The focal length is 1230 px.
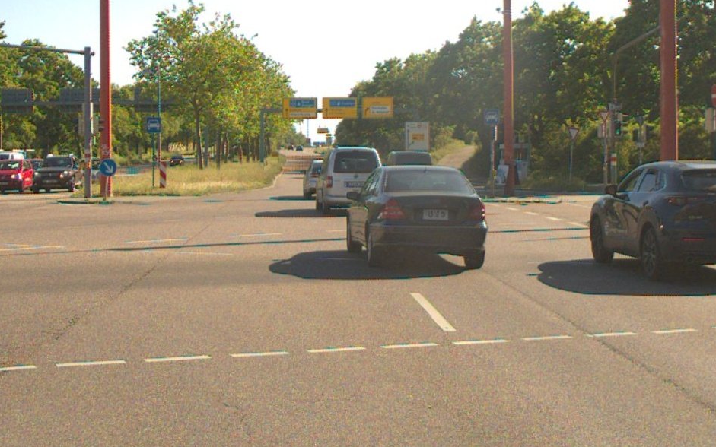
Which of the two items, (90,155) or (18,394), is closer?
(18,394)

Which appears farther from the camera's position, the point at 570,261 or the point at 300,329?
the point at 570,261

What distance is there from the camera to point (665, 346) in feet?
35.3

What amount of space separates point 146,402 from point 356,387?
4.98ft

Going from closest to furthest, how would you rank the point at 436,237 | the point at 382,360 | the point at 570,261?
the point at 382,360 → the point at 436,237 → the point at 570,261

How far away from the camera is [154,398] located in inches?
322

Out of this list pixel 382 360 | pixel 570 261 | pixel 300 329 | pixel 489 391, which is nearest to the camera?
pixel 489 391

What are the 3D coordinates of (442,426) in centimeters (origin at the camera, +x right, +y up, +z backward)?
(50, -115, -747)

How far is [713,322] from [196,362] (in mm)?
5441

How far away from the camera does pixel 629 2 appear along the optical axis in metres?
70.5

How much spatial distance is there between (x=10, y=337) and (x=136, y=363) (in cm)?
183

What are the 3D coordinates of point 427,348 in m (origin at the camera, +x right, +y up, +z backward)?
(0.57, -0.99, -10.39)

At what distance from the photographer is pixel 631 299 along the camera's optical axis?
14.1 metres

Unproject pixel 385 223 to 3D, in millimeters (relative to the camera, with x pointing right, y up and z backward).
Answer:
(375, -5, -17041)

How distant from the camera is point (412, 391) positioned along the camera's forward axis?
8.53 m

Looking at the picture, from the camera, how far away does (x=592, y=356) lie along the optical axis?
1016 centimetres

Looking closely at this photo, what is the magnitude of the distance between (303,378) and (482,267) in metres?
8.98

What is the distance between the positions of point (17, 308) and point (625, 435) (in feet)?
23.7

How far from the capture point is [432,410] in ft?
26.0

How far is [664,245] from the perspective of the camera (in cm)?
1622

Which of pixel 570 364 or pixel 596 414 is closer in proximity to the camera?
pixel 596 414

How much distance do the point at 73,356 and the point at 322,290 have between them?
5115 millimetres

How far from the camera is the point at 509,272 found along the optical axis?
56.1 ft
